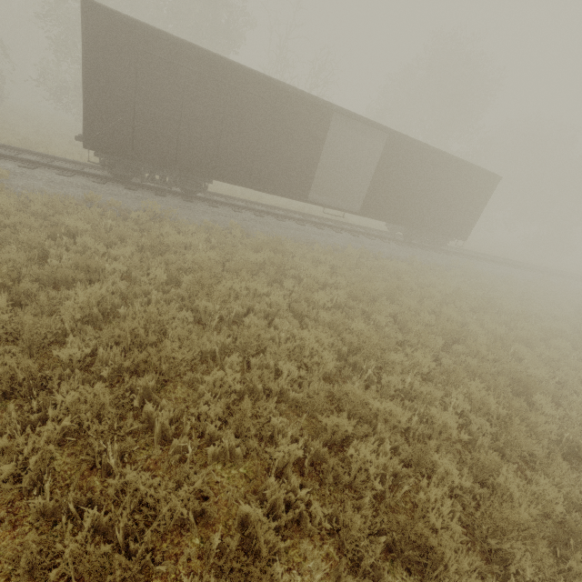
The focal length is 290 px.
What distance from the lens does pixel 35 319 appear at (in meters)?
4.00

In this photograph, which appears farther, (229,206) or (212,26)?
(212,26)

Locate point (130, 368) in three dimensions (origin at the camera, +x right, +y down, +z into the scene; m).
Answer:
(-2.16, 1.05, 3.92)

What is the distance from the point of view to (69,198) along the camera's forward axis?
8.21 m

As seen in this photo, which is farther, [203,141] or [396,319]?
[203,141]

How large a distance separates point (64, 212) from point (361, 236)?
1228 cm

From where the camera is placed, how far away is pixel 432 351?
7.34 metres

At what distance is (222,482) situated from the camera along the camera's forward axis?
3363mm

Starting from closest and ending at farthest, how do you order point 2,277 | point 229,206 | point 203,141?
point 2,277
point 203,141
point 229,206

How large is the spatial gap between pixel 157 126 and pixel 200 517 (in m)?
10.6

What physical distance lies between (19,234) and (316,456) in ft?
24.7

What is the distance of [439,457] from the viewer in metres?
4.04

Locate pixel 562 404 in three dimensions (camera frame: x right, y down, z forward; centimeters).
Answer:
(638, 266, 684)

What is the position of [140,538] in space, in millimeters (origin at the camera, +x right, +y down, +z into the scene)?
(-1376, 2265, 2660)

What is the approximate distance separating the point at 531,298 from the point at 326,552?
16137mm

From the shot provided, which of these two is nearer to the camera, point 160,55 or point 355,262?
point 160,55

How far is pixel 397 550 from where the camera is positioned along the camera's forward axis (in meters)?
3.13

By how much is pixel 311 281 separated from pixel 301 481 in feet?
17.3

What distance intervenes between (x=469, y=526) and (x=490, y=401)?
2.29 metres

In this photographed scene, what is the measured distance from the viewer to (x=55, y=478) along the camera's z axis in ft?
9.66

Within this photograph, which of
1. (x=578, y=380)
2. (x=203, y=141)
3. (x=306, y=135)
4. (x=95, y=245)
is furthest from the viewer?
(x=306, y=135)

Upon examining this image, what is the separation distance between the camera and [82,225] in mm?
7305
